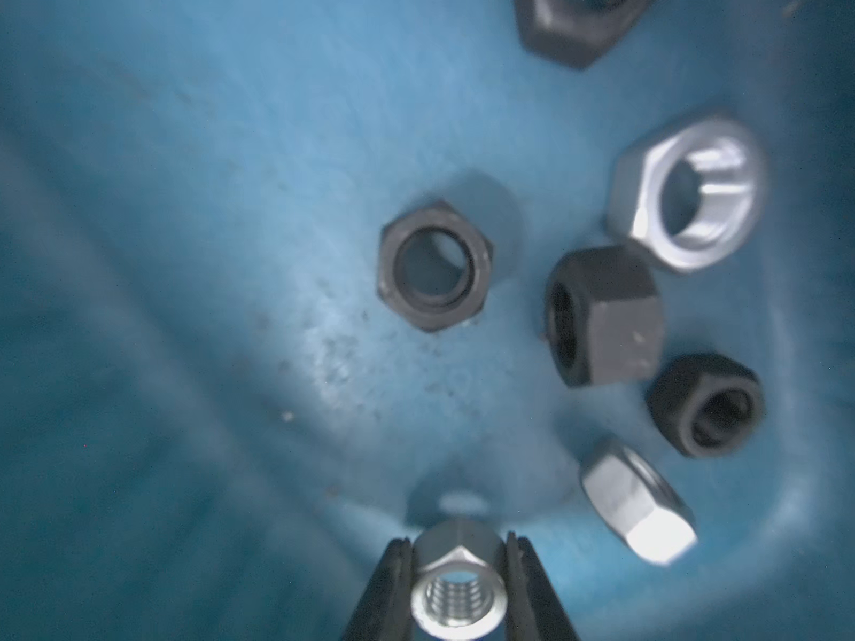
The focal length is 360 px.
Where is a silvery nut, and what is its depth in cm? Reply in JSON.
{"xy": [460, 599], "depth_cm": 9.2}
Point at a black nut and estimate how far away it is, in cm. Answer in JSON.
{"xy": [706, 401], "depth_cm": 9.1}
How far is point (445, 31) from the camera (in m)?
0.06
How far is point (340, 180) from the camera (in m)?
0.07
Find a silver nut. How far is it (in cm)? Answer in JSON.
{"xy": [709, 150], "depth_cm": 7.1}
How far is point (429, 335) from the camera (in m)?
0.09
